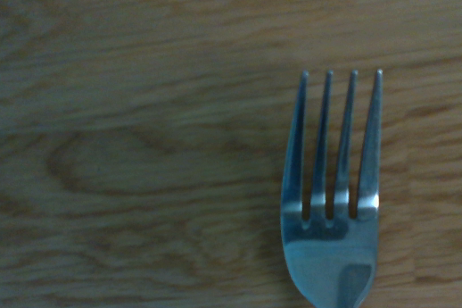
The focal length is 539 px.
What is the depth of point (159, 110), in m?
0.16
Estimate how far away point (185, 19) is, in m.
0.16
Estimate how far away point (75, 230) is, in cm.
15.9
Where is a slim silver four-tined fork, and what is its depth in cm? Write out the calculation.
Pixel: (331, 239)
Edges: (283, 246), (378, 248)
Size in the image = √((378 - 283)² + (248 - 246)²) = 95 px
Real size ≈ 2.6 cm
Distance = focal length · real size / size in the image = 539 · 2.6 / 95 = 14.8 cm
